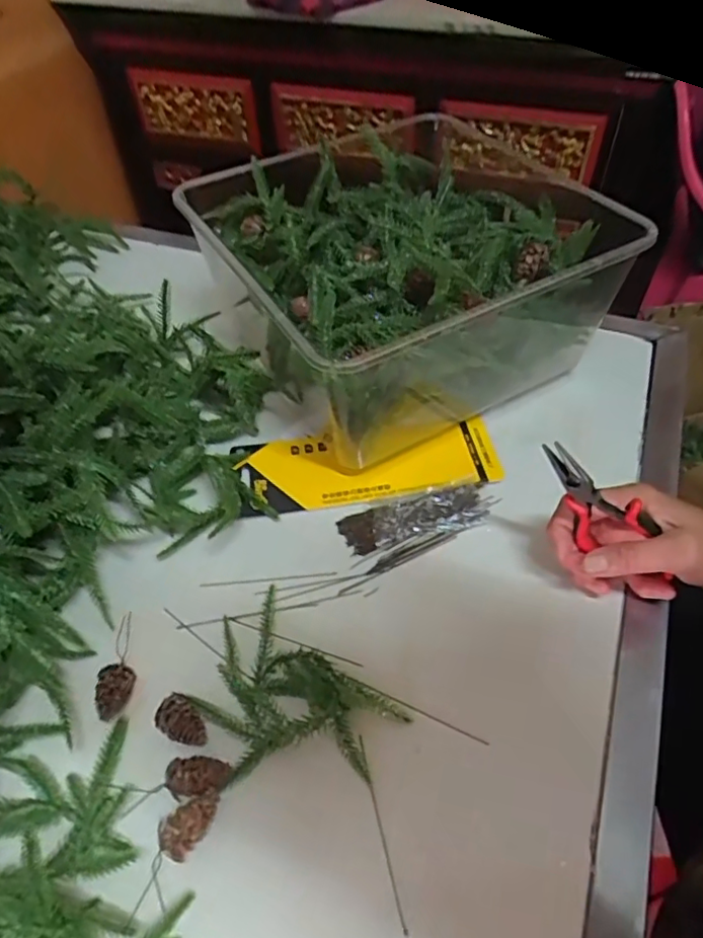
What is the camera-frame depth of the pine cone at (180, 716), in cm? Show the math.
Edge pixels: (181, 693), (181, 744)
True size across the line of sight: about 3.1 cm
Apparent size = 744 - 693 = 51 px
Focal length: about 610 px
Depth = focal length * true size / apparent size = 610 * 3.1 / 51 = 37.1 cm
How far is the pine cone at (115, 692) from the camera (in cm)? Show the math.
Edge pixels: (121, 662), (103, 721)
True size across the line of sight: about 4.0 cm
Apparent size = sqrt((121 - 103)^2 + (721 - 662)^2) = 62 px
Depth = focal length * true size / apparent size = 610 * 4.0 / 62 = 39.4 cm
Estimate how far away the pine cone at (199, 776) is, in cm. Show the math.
Edge pixels: (165, 780), (233, 771)
True size across the line of sight: about 4.0 cm
Apparent size = sqrt((233 - 165)^2 + (780 - 771)^2) = 69 px
Depth = focal length * true size / apparent size = 610 * 4.0 / 69 = 35.4 cm
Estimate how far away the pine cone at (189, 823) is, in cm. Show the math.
Edge pixels: (217, 793), (165, 856)
True size across the line of sight: about 4.5 cm
Apparent size = sqrt((217 - 165)^2 + (856 - 793)^2) = 82 px
Depth = focal length * true size / apparent size = 610 * 4.5 / 82 = 33.5 cm
